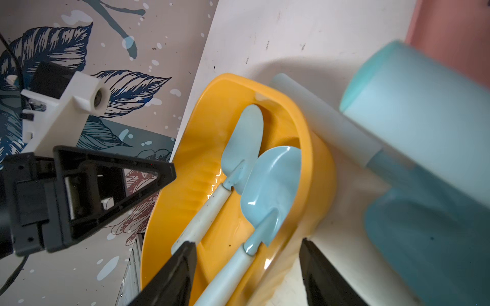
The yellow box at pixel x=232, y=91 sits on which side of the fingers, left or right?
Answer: left
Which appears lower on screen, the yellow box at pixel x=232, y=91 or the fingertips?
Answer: the fingertips
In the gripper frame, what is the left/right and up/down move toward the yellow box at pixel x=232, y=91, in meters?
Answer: left: 0.016 meters / up: 0.058 meters
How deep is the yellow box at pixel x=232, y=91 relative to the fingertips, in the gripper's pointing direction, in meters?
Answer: 0.129 meters
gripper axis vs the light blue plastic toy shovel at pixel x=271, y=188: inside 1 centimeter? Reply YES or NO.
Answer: NO
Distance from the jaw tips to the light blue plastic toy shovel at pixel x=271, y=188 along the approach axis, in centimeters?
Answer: 5.9 centimeters
